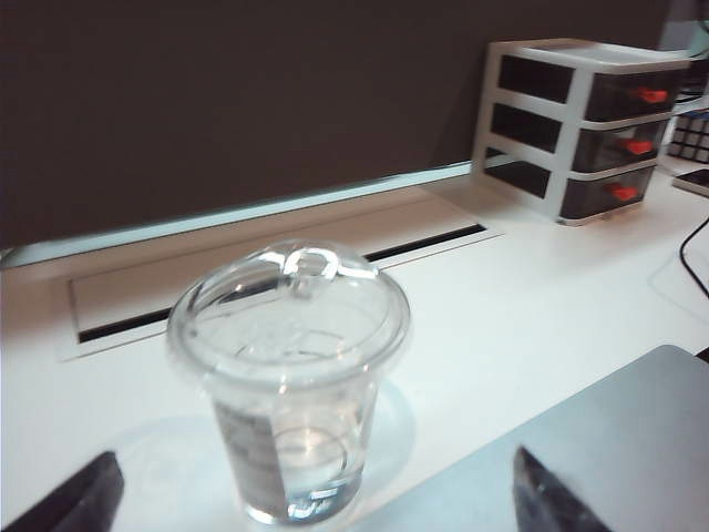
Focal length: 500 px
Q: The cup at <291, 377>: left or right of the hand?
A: left
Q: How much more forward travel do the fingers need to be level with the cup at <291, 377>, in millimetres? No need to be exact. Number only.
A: 69
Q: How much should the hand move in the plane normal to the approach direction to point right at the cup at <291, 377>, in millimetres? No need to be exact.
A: 16 left, then 39 down
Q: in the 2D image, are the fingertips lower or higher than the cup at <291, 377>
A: lower
